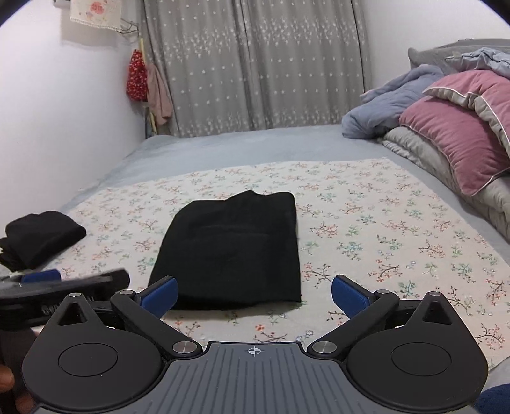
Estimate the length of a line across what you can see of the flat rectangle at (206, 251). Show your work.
True span ≈ 23.9 cm
Opposite edges: (157, 255), (298, 245)
Apparent span = √((298 - 157)² + (255 - 245)²) = 141 px
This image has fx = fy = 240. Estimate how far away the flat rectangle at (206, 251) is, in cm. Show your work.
Distance from the camera = focal length · true span / apparent span = 240 · 23.9 / 141 = 40.7 cm
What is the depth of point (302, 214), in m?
0.467
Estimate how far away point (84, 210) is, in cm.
65.4
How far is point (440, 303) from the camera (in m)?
0.068
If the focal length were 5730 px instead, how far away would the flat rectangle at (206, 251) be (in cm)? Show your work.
Distance from the camera = focal length · true span / apparent span = 5730 · 23.9 / 141 = 971.3 cm
